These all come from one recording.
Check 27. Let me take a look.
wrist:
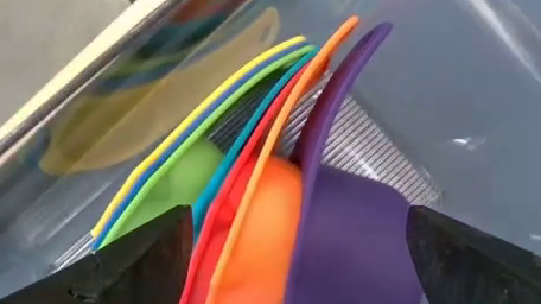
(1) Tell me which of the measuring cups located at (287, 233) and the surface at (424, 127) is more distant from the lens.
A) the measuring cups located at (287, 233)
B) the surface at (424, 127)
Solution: B
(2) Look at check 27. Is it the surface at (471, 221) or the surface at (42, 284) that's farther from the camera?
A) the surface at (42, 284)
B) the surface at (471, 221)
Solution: B
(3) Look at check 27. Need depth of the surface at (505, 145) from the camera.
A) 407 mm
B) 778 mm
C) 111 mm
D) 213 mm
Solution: D
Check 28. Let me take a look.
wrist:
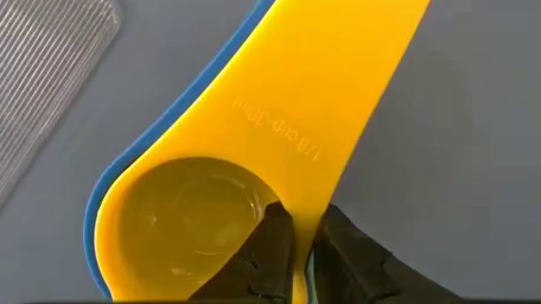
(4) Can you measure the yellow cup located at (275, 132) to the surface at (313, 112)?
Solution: 11 mm
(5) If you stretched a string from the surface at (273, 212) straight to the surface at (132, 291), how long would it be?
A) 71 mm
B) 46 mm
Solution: B
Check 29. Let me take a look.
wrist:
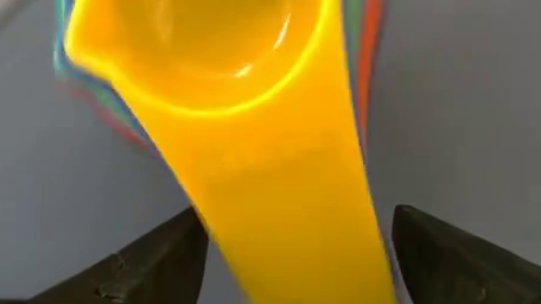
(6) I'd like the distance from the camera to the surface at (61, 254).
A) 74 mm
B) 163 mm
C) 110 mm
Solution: B
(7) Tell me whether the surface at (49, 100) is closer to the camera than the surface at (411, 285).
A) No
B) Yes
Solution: A
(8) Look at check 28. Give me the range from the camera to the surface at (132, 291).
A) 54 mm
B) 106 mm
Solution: B
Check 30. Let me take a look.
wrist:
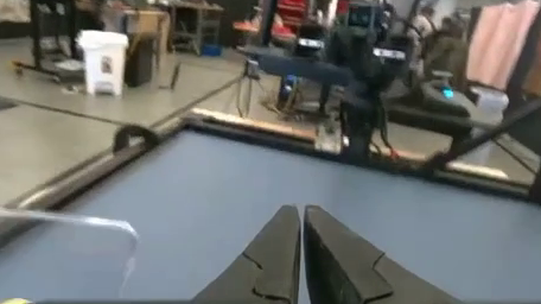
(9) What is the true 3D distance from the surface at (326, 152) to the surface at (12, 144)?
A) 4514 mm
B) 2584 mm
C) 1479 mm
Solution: B
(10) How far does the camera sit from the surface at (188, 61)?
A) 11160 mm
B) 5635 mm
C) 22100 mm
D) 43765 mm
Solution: B
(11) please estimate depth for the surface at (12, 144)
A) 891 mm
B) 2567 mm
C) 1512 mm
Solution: B
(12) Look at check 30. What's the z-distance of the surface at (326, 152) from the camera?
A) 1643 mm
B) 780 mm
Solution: B
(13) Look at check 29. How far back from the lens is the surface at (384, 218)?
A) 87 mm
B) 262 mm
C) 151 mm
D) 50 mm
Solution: C
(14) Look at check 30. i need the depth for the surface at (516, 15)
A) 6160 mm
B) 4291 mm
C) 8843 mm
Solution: B
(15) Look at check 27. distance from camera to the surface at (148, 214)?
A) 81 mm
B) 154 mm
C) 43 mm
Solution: B
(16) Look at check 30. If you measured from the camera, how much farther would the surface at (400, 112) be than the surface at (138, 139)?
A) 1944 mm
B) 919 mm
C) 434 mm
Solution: C
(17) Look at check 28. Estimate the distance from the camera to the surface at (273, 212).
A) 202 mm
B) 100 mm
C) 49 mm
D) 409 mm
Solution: B
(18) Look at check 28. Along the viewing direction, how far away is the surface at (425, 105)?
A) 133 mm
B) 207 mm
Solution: B
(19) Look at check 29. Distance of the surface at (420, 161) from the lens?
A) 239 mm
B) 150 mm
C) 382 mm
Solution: B
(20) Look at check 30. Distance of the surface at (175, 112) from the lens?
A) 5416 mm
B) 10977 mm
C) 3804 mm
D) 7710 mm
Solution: C
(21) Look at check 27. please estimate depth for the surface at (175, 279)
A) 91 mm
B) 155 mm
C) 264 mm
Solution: A
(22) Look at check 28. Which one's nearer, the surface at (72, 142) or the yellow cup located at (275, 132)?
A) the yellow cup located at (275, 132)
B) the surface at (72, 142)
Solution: A
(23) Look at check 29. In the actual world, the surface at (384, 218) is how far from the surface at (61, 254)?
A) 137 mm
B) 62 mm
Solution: A
